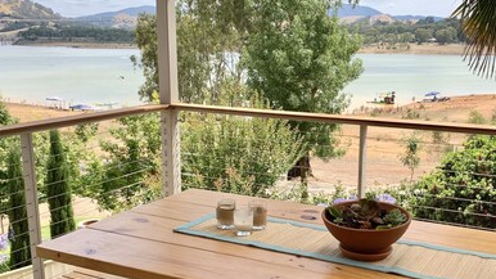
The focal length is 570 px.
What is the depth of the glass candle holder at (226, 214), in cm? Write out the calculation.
Opposite edges: (226, 199), (224, 229)
True span ≈ 11.0 cm
Span in the image = √((226 − 224)² + (229 − 199)²) = 30 px
Distance = focal length × true span / span in the image = 570 × 11.0 / 30 = 209.0 cm
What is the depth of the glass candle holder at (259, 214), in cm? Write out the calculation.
Opposite edges: (258, 201), (260, 230)
True span ≈ 10.2 cm
Span in the image = √((260 − 258)² + (230 − 201)²) = 29 px
Distance = focal length × true span / span in the image = 570 × 10.2 / 29 = 200.5 cm
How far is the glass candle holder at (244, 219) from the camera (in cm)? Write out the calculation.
Opposite edges: (243, 205), (243, 236)
True span ≈ 11.2 cm
Span in the image = 236 − 205 = 31 px
Distance = focal length × true span / span in the image = 570 × 11.2 / 31 = 205.9 cm
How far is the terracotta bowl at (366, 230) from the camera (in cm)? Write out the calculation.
Opposite edges: (322, 220), (411, 220)
True span ≈ 26.8 cm
Span in the image = 411 − 322 = 89 px
Distance = focal length × true span / span in the image = 570 × 26.8 / 89 = 171.6 cm
